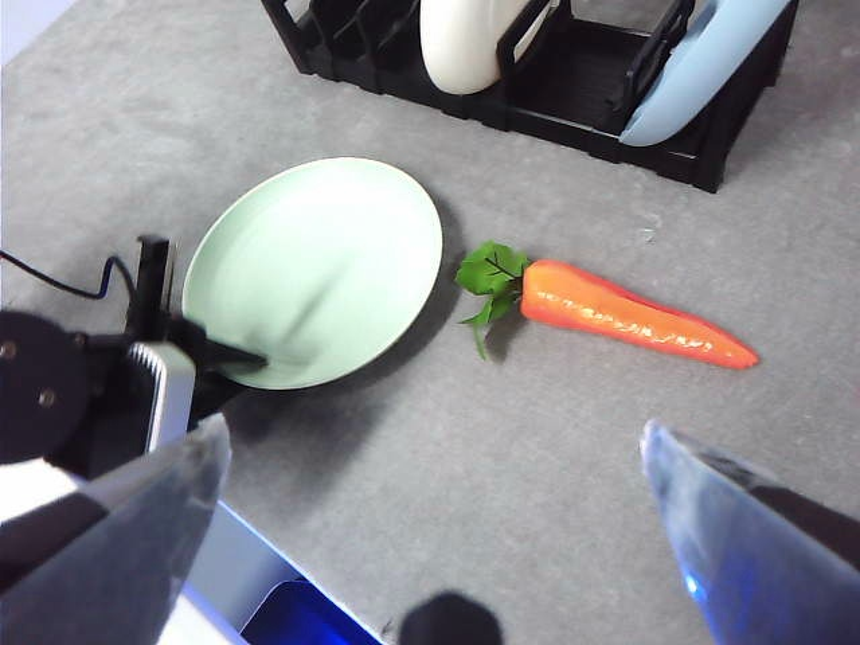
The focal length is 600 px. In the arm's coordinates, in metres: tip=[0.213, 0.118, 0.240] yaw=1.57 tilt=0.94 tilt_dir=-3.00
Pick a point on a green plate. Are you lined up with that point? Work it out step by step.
Green plate: pixel (315, 269)
Where the gripper would land, going straight down: (520, 594)
Offset right in the image ≈ -0.142 m
Offset up in the image ≈ 0.232 m
Image right, in the arm's axes = (cos(yaw), sin(yaw)) = (cos(1.57), sin(1.57)) = (0.001, 1.000)
Image up, in the arm's axes = (-sin(yaw), cos(yaw)) = (-1.000, 0.001)
Move = offset right × image right + offset up × image up = -0.142 × (0.001, 1.000) + 0.232 × (-1.000, 0.001) = (-0.232, -0.142) m
Goal = tip + move = (0.213, 0.118) + (-0.232, -0.142) = (-0.019, -0.024) m
Distance to move = √((-0.232)² + (-0.142)²) = 0.272 m
Lined up (within 0.02 m)? 0.272 ≥ 0.02, so no
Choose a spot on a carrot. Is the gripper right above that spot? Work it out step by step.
Carrot: pixel (556, 294)
Where the gripper would land, going straight down: (520, 594)
Offset right in the image ≈ 0.037 m
Offset up in the image ≈ 0.161 m
Image right, in the arm's axes = (cos(yaw), sin(yaw)) = (cos(1.57), sin(1.57)) = (0.001, 1.000)
Image up, in the arm's axes = (-sin(yaw), cos(yaw)) = (-1.000, 0.001)
Move = offset right × image right + offset up × image up = 0.037 × (0.001, 1.000) + 0.161 × (-1.000, 0.001) = (-0.161, 0.037) m
Goal = tip + move = (0.213, 0.118) + (-0.161, 0.037) = (0.052, 0.155) m
Distance to move = √((-0.161)² + 0.037²) = 0.165 m
Lined up (within 0.02 m)? 0.165 ≥ 0.02, so no
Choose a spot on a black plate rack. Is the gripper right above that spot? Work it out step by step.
Black plate rack: pixel (571, 93)
Where the gripper would land, going straight down: (520, 594)
Offset right in the image ≈ 0.066 m
Offset up in the image ≈ 0.356 m
Image right, in the arm's axes = (cos(yaw), sin(yaw)) = (cos(1.57), sin(1.57)) = (0.001, 1.000)
Image up, in the arm's axes = (-sin(yaw), cos(yaw)) = (-1.000, 0.001)
Move = offset right × image right + offset up × image up = 0.066 × (0.001, 1.000) + 0.356 × (-1.000, 0.001) = (-0.356, 0.066) m
Goal = tip + move = (0.213, 0.118) + (-0.356, 0.066) = (-0.143, 0.184) m
Distance to move = √((-0.356)² + 0.066²) = 0.362 m
Lined up (within 0.02 m)? 0.362 ≥ 0.02, so no
